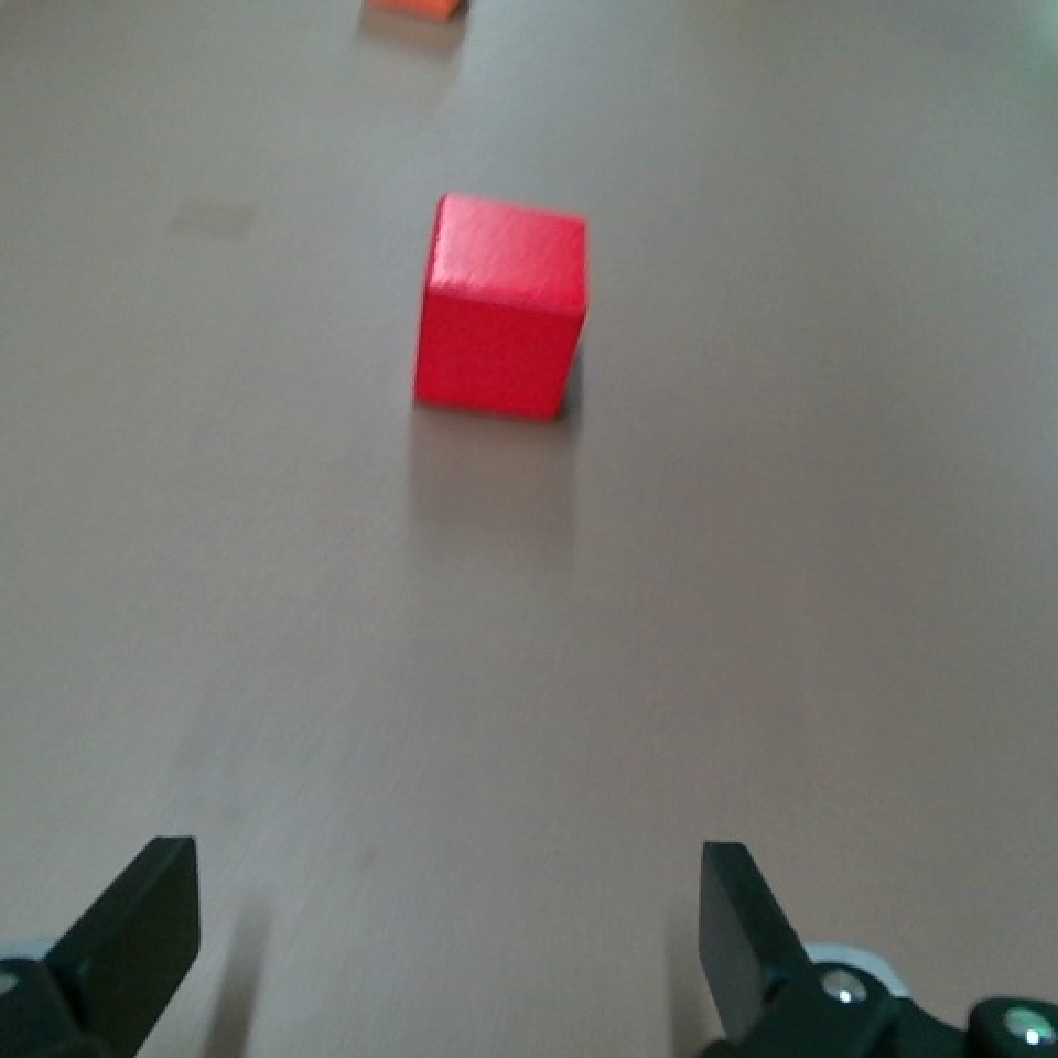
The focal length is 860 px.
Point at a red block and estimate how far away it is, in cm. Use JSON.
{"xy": [505, 276], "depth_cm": 25.2}
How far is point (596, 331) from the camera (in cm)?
31.9
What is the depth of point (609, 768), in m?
0.211
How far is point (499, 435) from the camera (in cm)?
27.7
